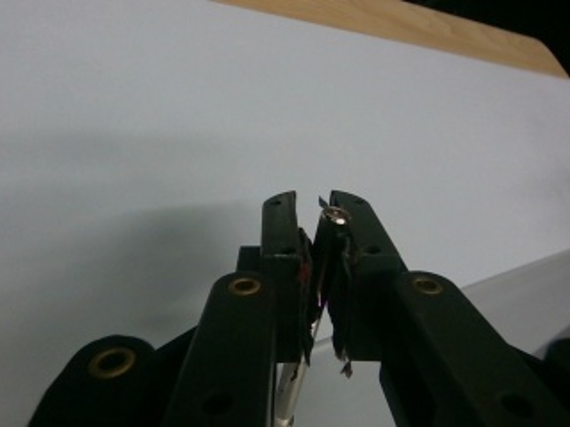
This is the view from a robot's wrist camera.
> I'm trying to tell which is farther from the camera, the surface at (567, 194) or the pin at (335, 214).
The surface at (567, 194).
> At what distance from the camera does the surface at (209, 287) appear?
128 mm.
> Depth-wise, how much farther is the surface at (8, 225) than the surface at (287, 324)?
27 mm.
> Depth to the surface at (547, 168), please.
299 mm.
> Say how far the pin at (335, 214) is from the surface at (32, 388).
86 mm.
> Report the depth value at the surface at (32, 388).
94 mm.
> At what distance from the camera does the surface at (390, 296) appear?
75 mm.
